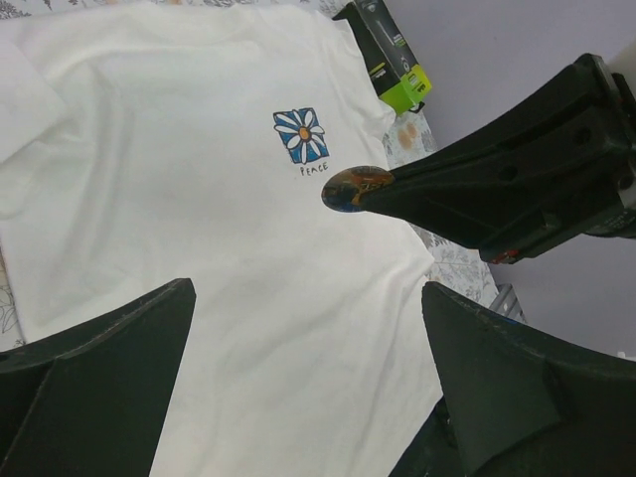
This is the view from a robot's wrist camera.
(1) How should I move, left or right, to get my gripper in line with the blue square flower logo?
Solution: left
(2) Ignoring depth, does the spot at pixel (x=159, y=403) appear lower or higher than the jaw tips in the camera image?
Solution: lower
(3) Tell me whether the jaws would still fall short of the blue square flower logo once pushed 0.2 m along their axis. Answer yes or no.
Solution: yes
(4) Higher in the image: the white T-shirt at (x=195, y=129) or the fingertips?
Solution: the white T-shirt at (x=195, y=129)
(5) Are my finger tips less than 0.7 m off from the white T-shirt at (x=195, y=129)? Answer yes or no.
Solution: yes
